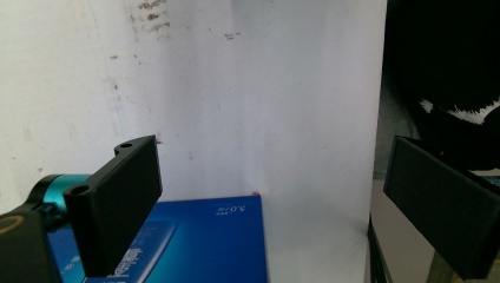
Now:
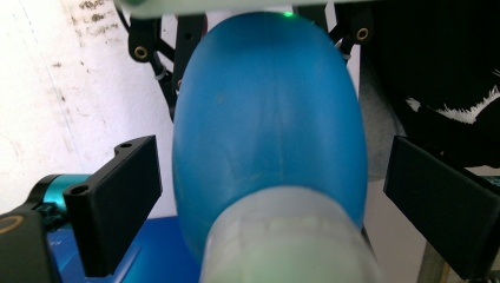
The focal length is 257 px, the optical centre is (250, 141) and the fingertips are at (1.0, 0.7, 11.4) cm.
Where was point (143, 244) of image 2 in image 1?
[178, 222]
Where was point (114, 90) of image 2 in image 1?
[161, 81]
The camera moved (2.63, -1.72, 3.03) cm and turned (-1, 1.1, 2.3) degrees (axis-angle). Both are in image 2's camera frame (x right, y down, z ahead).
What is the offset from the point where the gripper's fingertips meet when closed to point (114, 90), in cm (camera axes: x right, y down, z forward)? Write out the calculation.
Same point in image 1: (161, 81)
Lens distortion: small
Without the rotation = (161, 81) rotated by (1, -1.1, -2.3) degrees = (153, 80)
Disparity in x = 153 - 114 = 39 px
Pixels from centre = 153 - 250 = -97 px
Depth = (focal length * move right - pixels from centre * move ahead) / disparity = (257 * 2.63 - (-97) * 3.03) / 39 = (675.91 - (-293.91)) / 39 = 969.82 / 39 = 24.9 cm
Right of the camera = (x - centre x) * depth / focal length = (114 - 250) * 24.9 / 257 = -13.2 cm
Down from the camera = (y - centre y) * depth / focal length = (90 - 141) * 24.9 / 257 = -4.9 cm
From the fingertips = (right, down, depth) - fingertips = (-13.2, -4.9, 24.9) - (1.0, 0.7, 11.4) = (-14.2, -5.6, 13.5) cm
If I closed now, would that point be between the fingertips? no
